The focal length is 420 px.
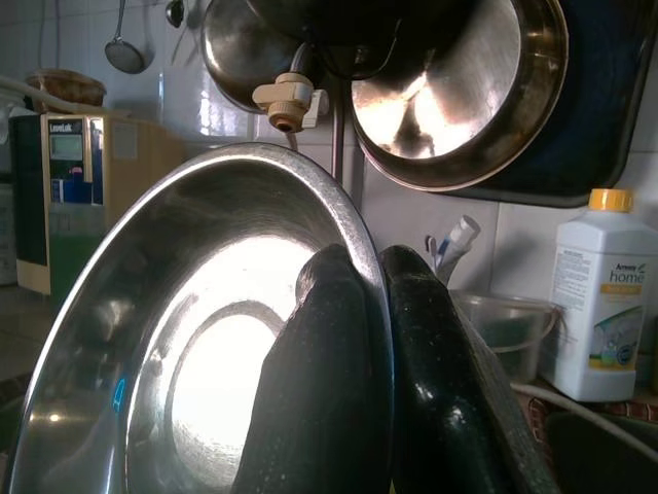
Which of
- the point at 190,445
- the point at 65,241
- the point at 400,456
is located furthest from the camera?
the point at 65,241

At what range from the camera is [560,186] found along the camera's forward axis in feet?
1.580

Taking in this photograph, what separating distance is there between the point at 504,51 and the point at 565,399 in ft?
1.230

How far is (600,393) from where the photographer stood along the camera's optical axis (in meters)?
0.440

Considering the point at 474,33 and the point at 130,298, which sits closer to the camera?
the point at 130,298

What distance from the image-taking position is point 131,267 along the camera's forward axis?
17.1 cm

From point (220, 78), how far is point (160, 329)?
46.2 centimetres

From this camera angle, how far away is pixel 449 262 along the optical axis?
505 millimetres

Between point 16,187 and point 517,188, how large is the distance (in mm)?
731

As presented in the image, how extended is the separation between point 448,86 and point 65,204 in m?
0.475

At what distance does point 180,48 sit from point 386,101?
1.361ft

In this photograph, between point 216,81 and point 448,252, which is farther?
point 216,81

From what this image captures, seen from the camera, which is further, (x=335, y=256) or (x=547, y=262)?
(x=547, y=262)

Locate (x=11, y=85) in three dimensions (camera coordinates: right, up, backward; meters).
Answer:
(-0.449, 0.221, -0.576)

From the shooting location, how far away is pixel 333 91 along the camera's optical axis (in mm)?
576

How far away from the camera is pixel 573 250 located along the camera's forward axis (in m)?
0.455

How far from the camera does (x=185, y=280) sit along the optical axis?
7.01 inches

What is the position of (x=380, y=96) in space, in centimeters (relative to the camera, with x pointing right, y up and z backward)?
(6.4, 18.8, -52.8)

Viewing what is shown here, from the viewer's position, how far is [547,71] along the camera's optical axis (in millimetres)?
441

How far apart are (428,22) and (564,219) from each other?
29.5cm

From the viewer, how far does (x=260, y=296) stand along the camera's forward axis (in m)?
0.160

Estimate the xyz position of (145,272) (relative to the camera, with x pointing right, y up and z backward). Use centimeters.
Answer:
(-7.9, -1.2, -17.4)

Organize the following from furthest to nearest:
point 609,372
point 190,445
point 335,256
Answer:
1. point 609,372
2. point 190,445
3. point 335,256
